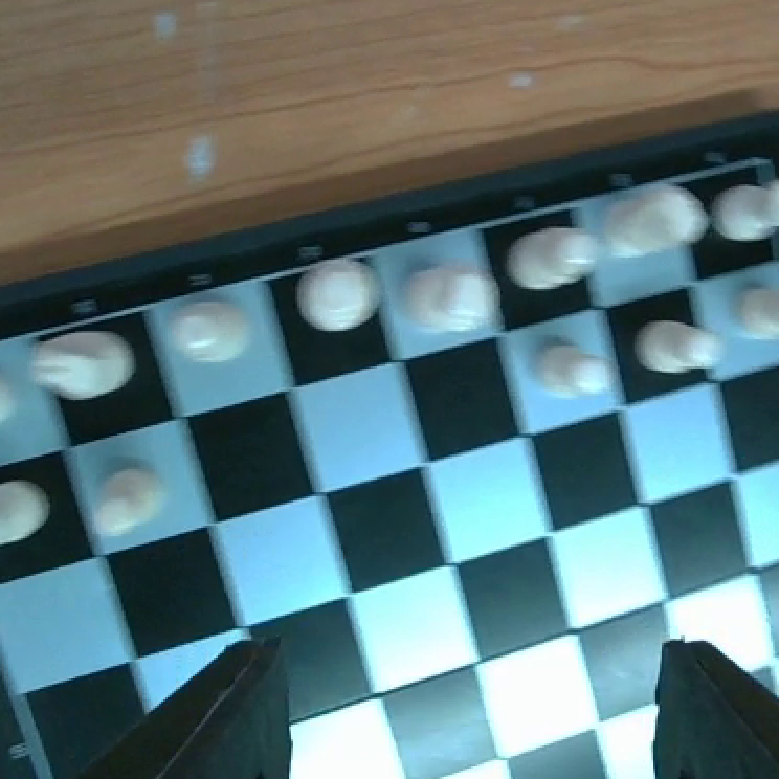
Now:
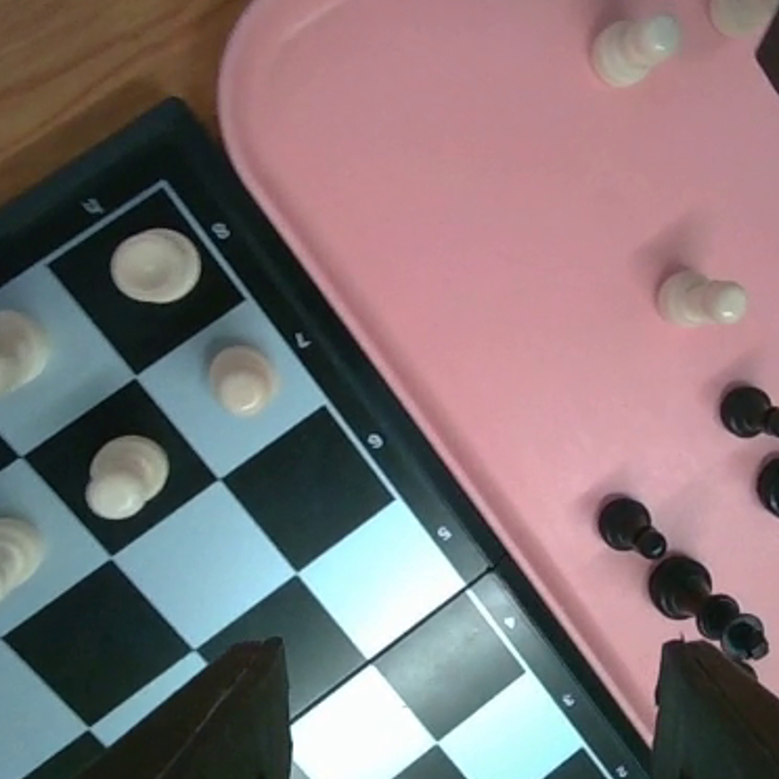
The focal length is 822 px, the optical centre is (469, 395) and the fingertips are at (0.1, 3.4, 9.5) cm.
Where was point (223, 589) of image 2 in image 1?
[680, 465]
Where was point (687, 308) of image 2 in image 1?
out of view
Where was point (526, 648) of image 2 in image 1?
out of view
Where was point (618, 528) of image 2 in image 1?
out of view
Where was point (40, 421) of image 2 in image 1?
[624, 288]
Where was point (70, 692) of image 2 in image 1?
[552, 496]
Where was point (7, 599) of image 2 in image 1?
[548, 407]
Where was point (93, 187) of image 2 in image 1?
[714, 145]
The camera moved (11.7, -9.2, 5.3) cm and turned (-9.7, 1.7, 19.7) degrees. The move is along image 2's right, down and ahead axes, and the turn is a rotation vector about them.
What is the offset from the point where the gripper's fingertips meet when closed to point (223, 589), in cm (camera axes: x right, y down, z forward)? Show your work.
Match in image 1: (680, 465)
Lens distortion: small
Corrected for the turn = (680, 465) rotated by (9.7, -1.7, -19.7) degrees = (643, 257)
Parallax in x = 643 - 223 = 420 px
Pixels from centre = 643 - 469 = 174 px
Depth = (focal length * move right - pixels from centre * move ahead) / parallax = (822 * 11.7 - 174 * 5.3) / 420 = (9617.4 - 922.2) / 420 = 8695.2 / 420 = 20.7 cm
Right of the camera = (x - centre x) * depth / focal length = (223 - 469) * 20.7 / 822 = -6.2 cm
Down from the camera = (y - centre y) * depth / focal length = (589 - 395) * 20.7 / 822 = 4.9 cm
From the fingertips = (right, down, depth) - fingertips = (-6.2, 4.9, 20.7) - (0.1, 3.4, 9.5) = (-6.3, 1.5, 11.2) cm
Between the fingers? no
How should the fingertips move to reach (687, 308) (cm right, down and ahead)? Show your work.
Match in image 1: out of view, so can't triangulate
Depth by eye ≈ 22.7 cm
Right of the camera = (x - centre x) * depth / focal length = (687 - 469) * 22.7 / 822 = 6.0 cm
Down from the camera = (y - centre y) * depth / focal length = (308 - 395) * 22.7 / 822 = -2.4 cm
From the fingertips = (right, down, depth) - fingertips = (6.0, -2.4, 22.7) - (0.1, 3.4, 9.5) = (5.9, -5.8, 13.2) cm
Between the fingers? no
